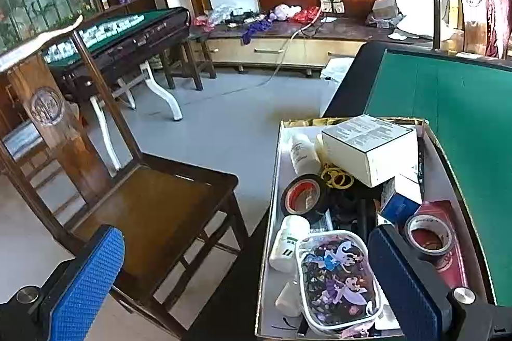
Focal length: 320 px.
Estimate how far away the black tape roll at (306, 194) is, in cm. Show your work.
Actual size ≈ 5.3 cm
Opposite edges: (285, 189), (329, 205)
Size in the image = √((329 − 285)² + (205 − 189)²) = 47 px
Depth = focal length × actual size / size in the image = 320 × 5.3 / 47 = 36.1 cm
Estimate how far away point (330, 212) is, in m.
0.333
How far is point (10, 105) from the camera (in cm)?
189.7
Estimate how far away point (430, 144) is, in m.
0.396
